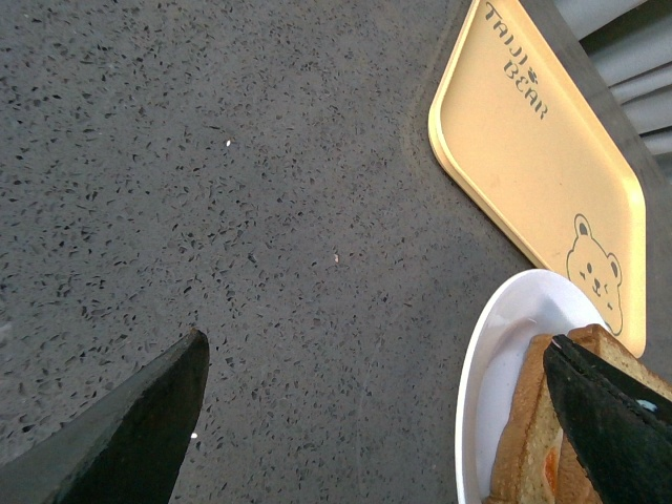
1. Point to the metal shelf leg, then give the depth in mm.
I don't see the metal shelf leg anywhere in the frame.
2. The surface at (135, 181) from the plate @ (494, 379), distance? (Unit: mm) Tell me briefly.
The surface at (135, 181) and the plate @ (494, 379) are 216 mm apart.
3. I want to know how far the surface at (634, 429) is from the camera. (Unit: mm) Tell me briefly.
From the lens, the surface at (634, 429) is about 74 mm away.
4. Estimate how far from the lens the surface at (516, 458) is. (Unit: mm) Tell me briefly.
The surface at (516, 458) sits 224 mm from the camera.
